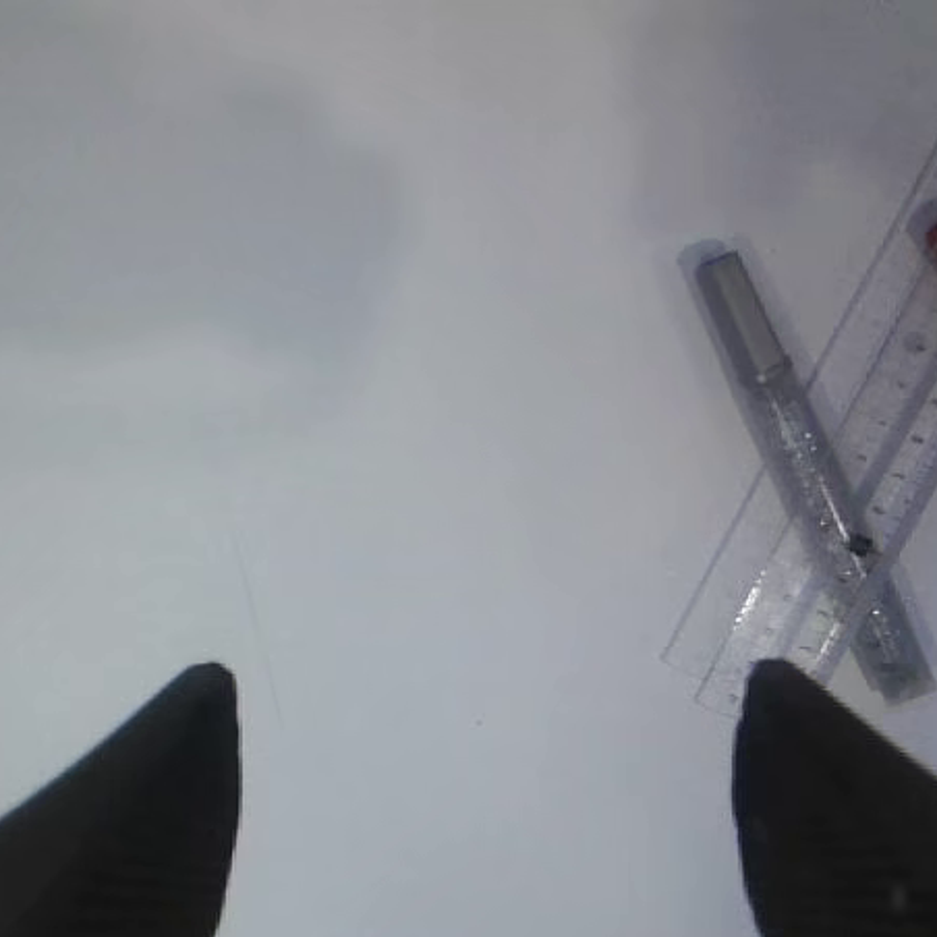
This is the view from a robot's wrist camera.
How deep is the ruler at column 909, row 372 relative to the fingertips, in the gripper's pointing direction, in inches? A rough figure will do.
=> 6 inches forward.
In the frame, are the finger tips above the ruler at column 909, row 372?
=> No.
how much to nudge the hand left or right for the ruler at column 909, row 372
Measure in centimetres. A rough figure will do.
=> Approximately 11 centimetres right.
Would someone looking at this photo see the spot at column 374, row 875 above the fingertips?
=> No.
